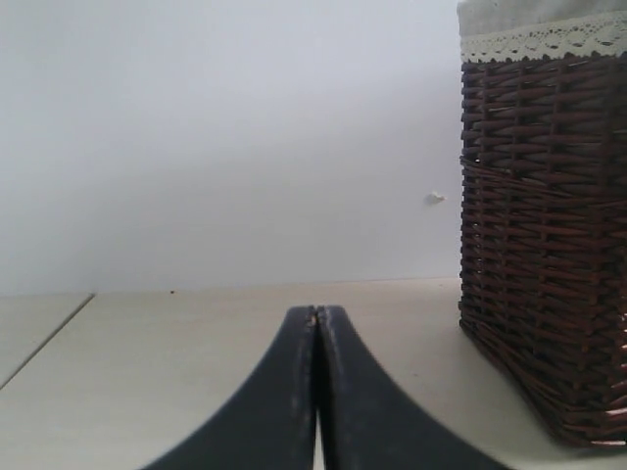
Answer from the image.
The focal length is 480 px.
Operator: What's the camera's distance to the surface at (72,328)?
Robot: 63.2 centimeters
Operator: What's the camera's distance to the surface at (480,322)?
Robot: 50.7 centimeters
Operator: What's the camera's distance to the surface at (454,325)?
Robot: 57.6 centimeters
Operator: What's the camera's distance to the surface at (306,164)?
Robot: 66.2 centimeters
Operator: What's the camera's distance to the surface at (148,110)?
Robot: 64.5 centimeters
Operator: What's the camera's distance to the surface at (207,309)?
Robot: 65.6 centimeters
